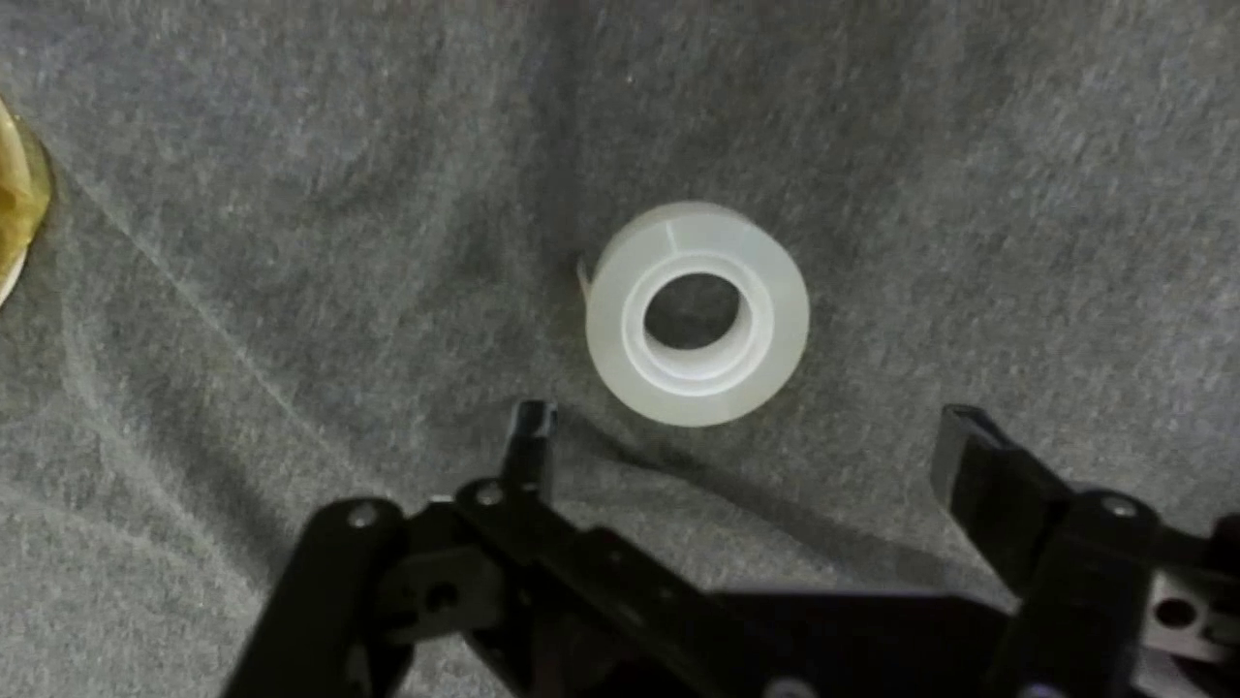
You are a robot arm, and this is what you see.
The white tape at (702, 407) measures six centimetres across.
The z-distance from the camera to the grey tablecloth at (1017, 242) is eighteen centimetres.
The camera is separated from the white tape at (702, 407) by eighteen centimetres.
